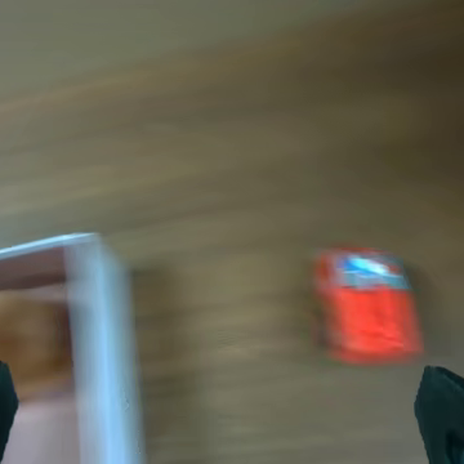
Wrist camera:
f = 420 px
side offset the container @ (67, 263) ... left by 0.134 meters
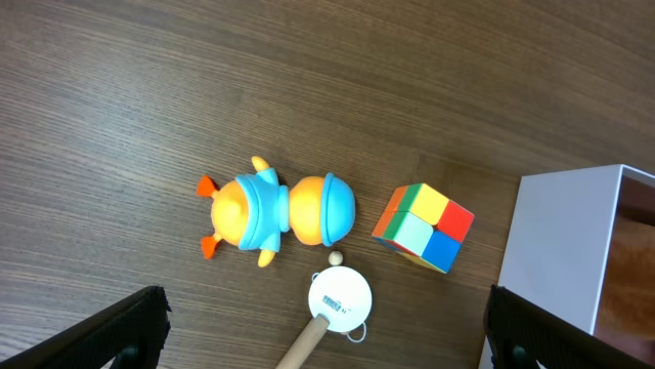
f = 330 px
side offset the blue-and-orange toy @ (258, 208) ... left by 0.046 meters
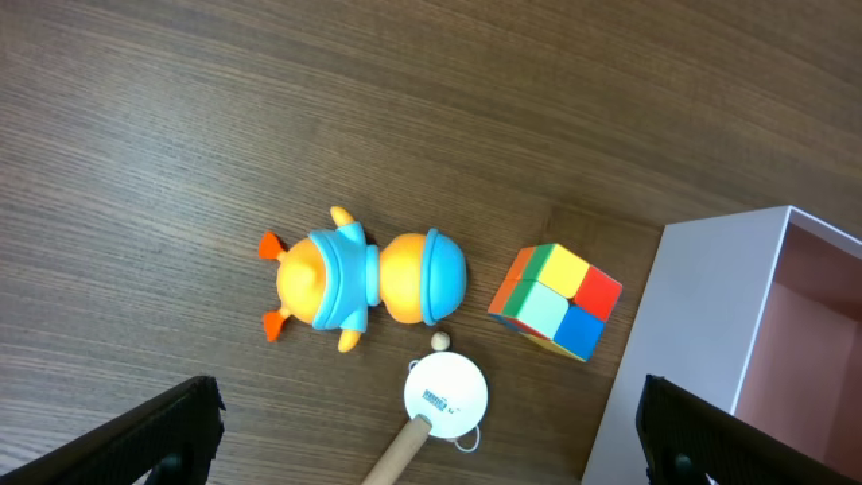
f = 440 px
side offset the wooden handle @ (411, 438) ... left by 0.011 meters
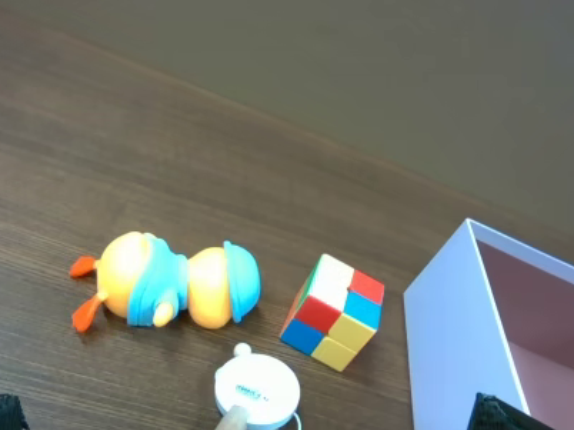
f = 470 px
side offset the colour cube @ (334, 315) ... right by 0.056 meters
